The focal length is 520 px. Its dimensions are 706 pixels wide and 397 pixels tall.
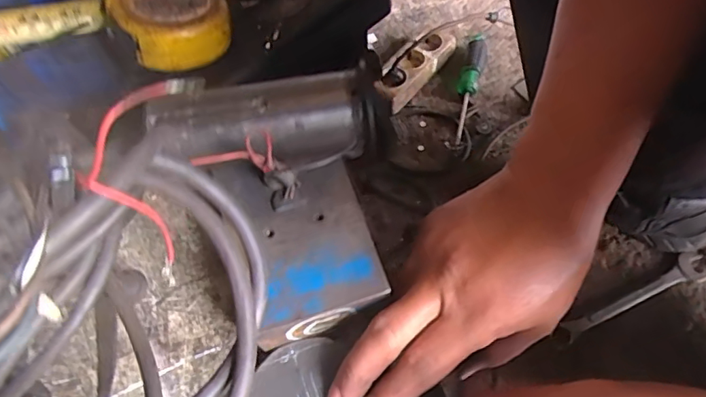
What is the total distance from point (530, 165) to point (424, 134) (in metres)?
0.463

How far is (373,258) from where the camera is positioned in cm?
29.6

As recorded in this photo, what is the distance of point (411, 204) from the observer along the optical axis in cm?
70.1

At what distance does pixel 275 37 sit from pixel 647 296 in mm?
529

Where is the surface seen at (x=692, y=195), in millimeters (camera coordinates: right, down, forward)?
(362, -3, 554)

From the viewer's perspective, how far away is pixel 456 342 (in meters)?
0.267

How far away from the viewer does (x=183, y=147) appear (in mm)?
293

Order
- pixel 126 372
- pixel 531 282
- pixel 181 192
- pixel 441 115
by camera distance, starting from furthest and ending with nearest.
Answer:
pixel 441 115 > pixel 126 372 > pixel 531 282 > pixel 181 192

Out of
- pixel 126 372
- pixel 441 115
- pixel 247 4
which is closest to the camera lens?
pixel 126 372

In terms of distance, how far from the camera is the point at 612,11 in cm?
29.1

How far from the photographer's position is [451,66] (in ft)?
2.650

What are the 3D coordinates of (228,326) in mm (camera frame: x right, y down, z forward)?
(-80, 82, 334)

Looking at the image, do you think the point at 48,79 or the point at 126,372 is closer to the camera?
the point at 126,372

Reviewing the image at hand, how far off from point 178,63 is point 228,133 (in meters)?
0.090

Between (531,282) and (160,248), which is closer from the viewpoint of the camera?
(531,282)

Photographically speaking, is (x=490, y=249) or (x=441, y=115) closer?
(x=490, y=249)

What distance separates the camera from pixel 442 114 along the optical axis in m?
0.762

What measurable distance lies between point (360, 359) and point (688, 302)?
0.522m

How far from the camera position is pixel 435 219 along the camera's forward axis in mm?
308

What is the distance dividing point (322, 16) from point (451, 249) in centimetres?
21.9

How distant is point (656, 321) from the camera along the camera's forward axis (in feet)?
1.997

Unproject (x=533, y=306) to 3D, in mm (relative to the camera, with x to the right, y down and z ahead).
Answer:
(93, 56, 268)

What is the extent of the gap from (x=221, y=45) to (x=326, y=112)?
4.31 inches
